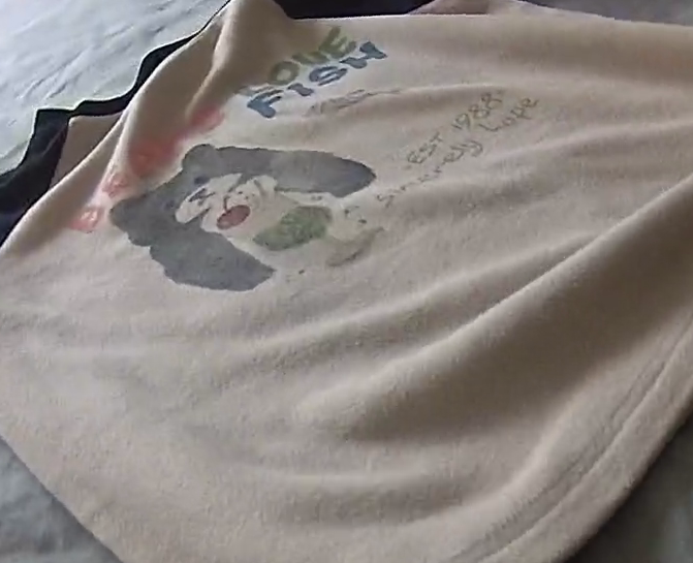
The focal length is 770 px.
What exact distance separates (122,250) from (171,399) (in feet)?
0.34

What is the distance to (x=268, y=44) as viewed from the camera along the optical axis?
447 millimetres

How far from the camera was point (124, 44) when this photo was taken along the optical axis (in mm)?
632

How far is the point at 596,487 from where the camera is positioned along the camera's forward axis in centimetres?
17.8

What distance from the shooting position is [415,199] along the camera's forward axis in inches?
11.50

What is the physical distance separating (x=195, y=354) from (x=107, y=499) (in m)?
0.06

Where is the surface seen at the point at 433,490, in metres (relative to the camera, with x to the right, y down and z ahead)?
(0.022, 0.053, 0.193)

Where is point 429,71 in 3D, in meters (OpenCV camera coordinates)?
(0.038, -0.104, 0.369)

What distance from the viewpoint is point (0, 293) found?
1.100ft

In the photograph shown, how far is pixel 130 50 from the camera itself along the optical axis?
0.61 meters

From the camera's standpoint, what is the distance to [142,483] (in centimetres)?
22.9

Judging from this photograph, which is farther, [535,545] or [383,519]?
[383,519]

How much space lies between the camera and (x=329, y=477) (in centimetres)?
20.5

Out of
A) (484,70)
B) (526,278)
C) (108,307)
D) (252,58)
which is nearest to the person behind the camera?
(526,278)

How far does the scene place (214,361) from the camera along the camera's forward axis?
25.8 centimetres

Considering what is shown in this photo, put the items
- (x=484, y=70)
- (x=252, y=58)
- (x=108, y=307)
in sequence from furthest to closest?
(x=252, y=58) → (x=484, y=70) → (x=108, y=307)

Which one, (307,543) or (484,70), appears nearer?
(307,543)

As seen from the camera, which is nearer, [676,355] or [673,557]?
[673,557]

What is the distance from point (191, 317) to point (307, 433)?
79mm

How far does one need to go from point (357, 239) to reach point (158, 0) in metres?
0.53

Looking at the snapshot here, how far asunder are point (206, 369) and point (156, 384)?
19mm

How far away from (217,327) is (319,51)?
0.22 metres

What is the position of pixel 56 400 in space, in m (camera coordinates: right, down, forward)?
(-0.108, 0.039, 0.272)
